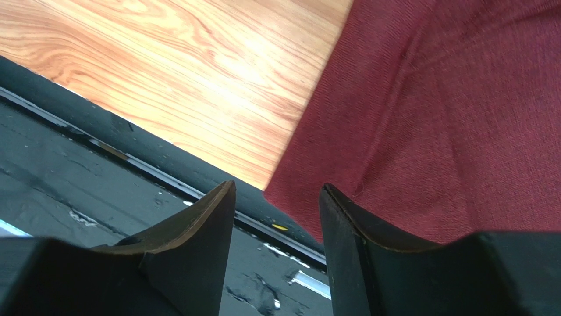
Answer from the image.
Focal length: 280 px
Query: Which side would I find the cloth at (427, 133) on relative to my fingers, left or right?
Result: The lateral correction needed for the cloth at (427, 133) is to the right.
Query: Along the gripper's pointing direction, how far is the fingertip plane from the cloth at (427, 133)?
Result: Projected onto the approach axis, the distance from the fingertips to the cloth at (427, 133) comes to 4.3 centimetres.
